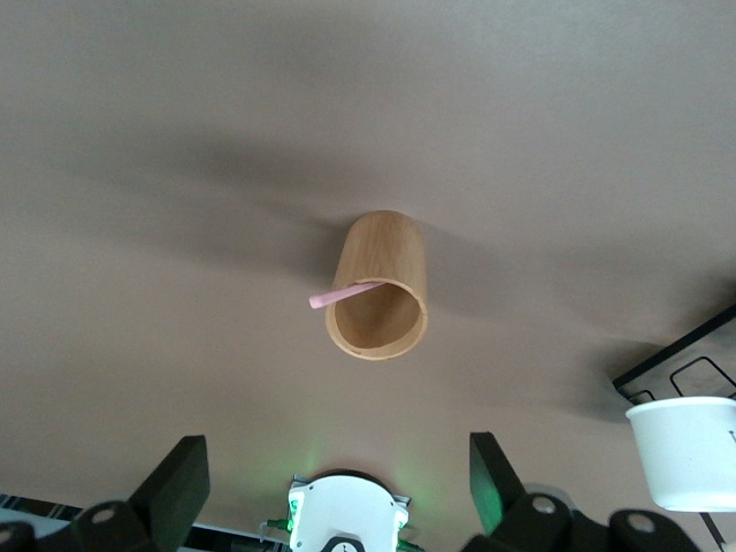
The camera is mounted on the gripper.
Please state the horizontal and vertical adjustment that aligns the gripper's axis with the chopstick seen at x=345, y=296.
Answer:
0.6 centimeters left, then 2.6 centimeters up
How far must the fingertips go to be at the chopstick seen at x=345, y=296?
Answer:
approx. 17.7 centimeters
